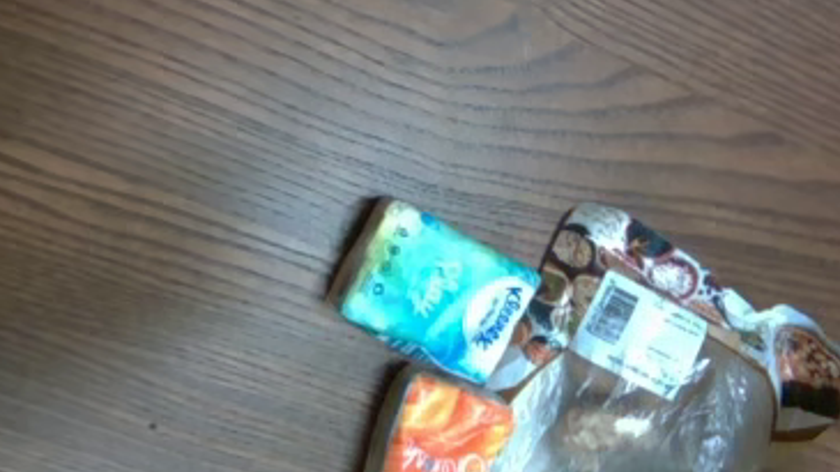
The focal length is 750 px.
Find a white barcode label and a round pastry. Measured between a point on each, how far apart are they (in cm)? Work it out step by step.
White barcode label: at (622, 318), depth ≈ 33.4 cm
Round pastry: at (622, 452), depth ≈ 34.7 cm
Gap across the image ≈ 6.2 cm
Depth gap = 34.7 - 33.4 = 1.3 cm
Distance = sqrt(gap across the image^2 + depth gap^2) = sqrt(6.2^2 + 1.3^2) = 6.3 cm
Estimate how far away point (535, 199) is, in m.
0.337
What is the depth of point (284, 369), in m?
0.330
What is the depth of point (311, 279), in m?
0.324
